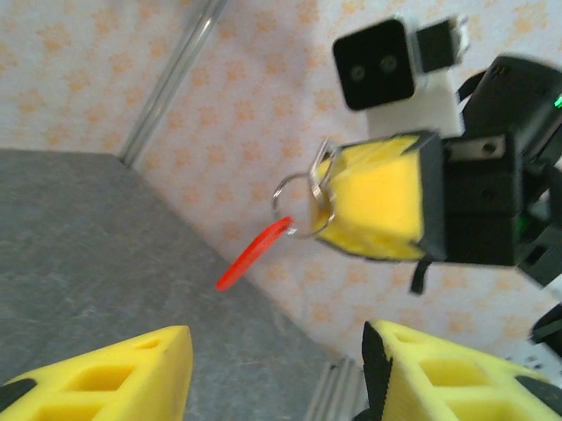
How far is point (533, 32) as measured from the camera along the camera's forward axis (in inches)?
23.26

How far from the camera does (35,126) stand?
65.1 centimetres

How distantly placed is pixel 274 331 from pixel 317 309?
0.476 ft

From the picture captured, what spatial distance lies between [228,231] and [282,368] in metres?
0.351

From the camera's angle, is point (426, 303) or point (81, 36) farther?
point (426, 303)

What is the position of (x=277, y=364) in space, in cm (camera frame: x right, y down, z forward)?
(0.1, 27.0, 60.6)

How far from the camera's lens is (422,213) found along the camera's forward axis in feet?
0.431

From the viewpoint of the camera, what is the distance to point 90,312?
461 millimetres

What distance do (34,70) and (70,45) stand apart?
0.075m

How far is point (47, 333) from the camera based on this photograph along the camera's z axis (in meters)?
0.404

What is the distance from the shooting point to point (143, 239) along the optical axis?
660mm

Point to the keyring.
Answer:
(302, 202)

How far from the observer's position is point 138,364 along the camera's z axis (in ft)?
0.229

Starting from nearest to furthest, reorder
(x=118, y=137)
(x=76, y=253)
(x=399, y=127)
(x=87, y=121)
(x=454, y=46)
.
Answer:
(x=454, y=46), (x=399, y=127), (x=76, y=253), (x=87, y=121), (x=118, y=137)

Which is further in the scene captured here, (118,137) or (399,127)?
(118,137)

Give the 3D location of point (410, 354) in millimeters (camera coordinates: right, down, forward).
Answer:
(27, 29, 70)

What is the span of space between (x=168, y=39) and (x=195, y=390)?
2.310 ft

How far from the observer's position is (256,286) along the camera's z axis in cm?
82.8
